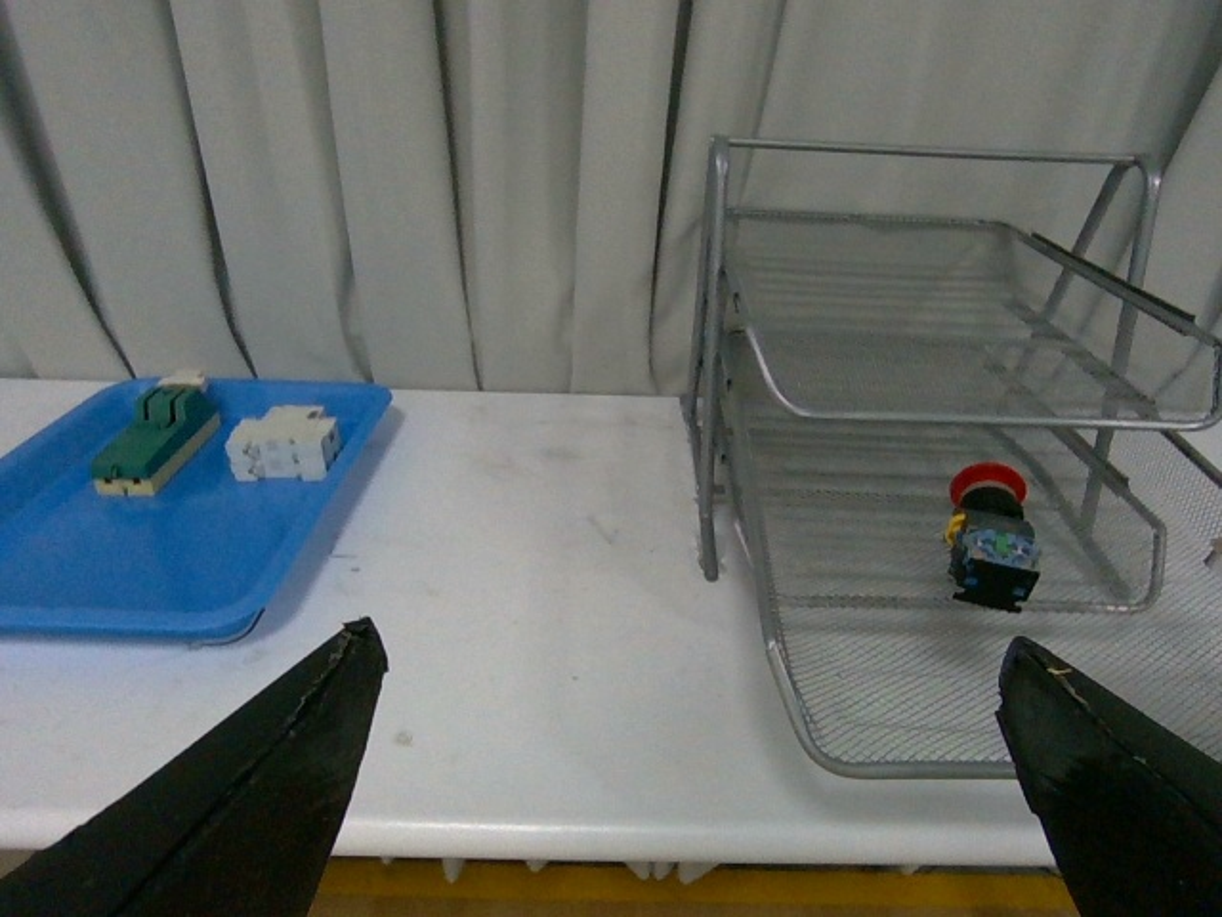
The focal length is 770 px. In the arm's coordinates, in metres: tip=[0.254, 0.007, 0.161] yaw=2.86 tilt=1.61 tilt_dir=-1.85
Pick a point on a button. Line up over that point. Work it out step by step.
Button: at (993, 545)
Spot straight below the gripper: below the image
Error right in the image ≈ 0.180 m
Error up in the image ≈ 0.227 m
Image right, in the arm's axes = (cos(yaw), sin(yaw)) = (cos(2.86), sin(2.86)) = (-0.961, 0.278)
Image up, in the arm's axes = (-sin(yaw), cos(yaw)) = (-0.278, -0.961)
Move = error right × image right + error up × image up = 0.180 × (-0.961, 0.278) + 0.227 × (-0.278, -0.961) = (-0.236, -0.168) m
New position = tip + move = (0.254, 0.007) + (-0.236, -0.168) = (0.018, -0.161) m
Distance to move = √((-0.236)² + (-0.168)²) = 0.290 m
Lined up already (within 0.02 m)? 0.290 ≥ 0.02, so no
